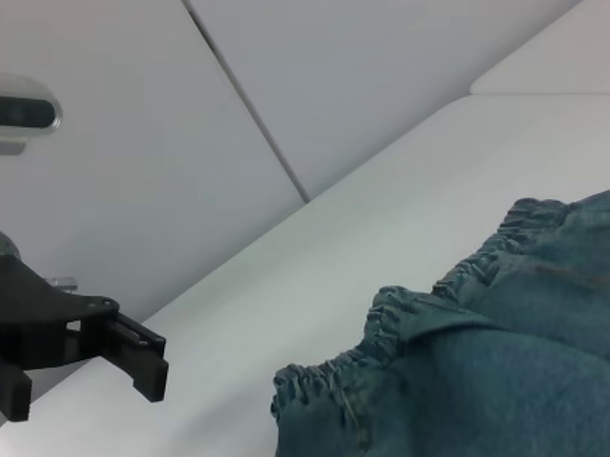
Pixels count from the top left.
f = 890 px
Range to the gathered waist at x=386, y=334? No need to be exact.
Around 0.53m
